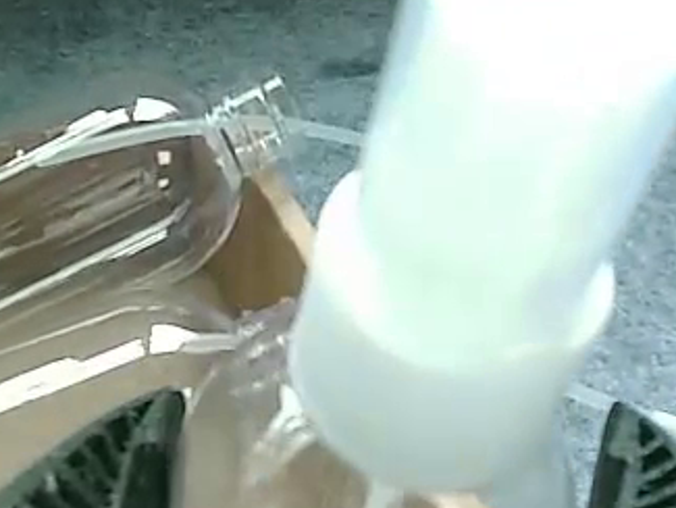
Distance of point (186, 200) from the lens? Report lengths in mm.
Looks like 188 millimetres.
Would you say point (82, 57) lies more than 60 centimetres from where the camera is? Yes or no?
no
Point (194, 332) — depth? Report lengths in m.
0.207 metres.
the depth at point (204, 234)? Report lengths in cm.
Roughly 19.2 centimetres from the viewpoint.
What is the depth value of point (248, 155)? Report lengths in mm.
184 millimetres.
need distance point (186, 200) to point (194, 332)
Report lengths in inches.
About 1.3 inches apart.
